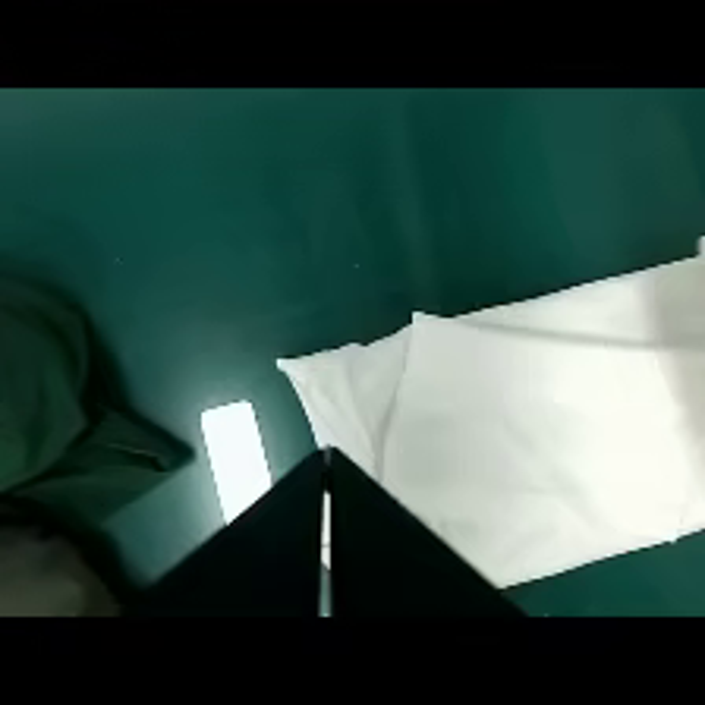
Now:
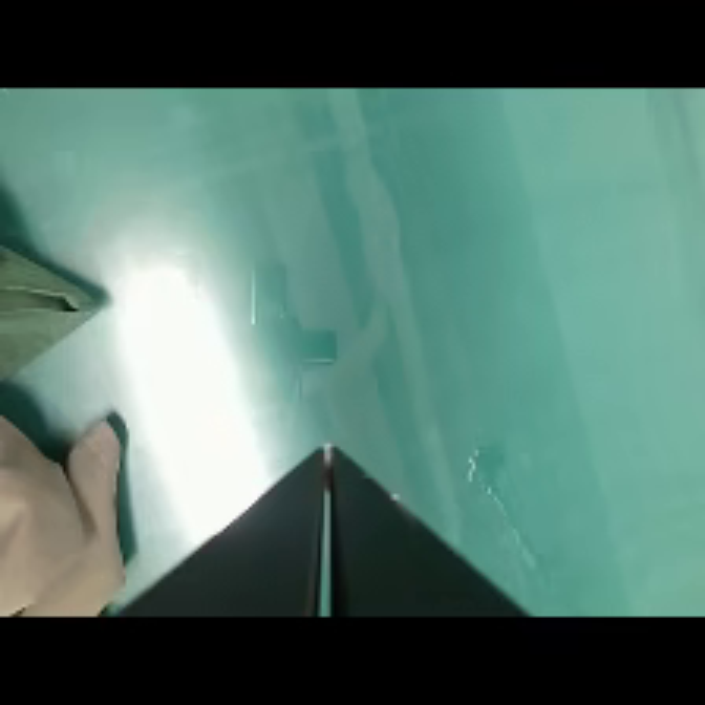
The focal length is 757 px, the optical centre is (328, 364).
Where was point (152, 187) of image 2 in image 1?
[242, 353]
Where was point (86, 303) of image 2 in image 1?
[171, 460]
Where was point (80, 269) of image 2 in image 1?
[170, 426]
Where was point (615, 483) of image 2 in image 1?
out of view
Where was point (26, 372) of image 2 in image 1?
[113, 522]
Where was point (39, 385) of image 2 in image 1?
[122, 535]
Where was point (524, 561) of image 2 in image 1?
out of view
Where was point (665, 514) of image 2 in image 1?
out of view
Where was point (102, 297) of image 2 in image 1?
[188, 454]
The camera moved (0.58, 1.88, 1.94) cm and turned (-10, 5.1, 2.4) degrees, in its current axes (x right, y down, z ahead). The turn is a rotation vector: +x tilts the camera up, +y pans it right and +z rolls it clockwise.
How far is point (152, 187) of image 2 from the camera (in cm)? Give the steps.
Match in image 1: (242, 353)
Lens distortion: small
Corrected for the turn = (242, 353) rotated by (10, -5.1, -2.4) degrees = (167, 223)
Disparity in y = 223 - 187 = 36 px
Pixels from centre = 223 - 364 = -141 px
Depth = (focal length × move down - pixels from centre × move ahead) / disparity = (757 × 1.88 - (-141) × 1.94) / 36 = (1423.16 - (-273.54)) / 36 = 1696.7 / 36 = 47.1 cm
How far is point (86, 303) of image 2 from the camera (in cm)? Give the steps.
Match in image 1: (171, 460)
Lens distortion: small
Corrected for the turn = (171, 460) rotated by (10, -5.1, -2.4) degrees = (102, 336)
Disparity in y = 336 - 303 = 33 px
Pixels from centre = 336 - 364 = -28 px
Depth = (focal length × move down - pixels from centre × move ahead) / disparity = (757 × 1.88 - (-28) × 1.94) / 33 = (1423.16 - (-54.32)) / 33 = 1477.48 / 33 = 44.8 cm
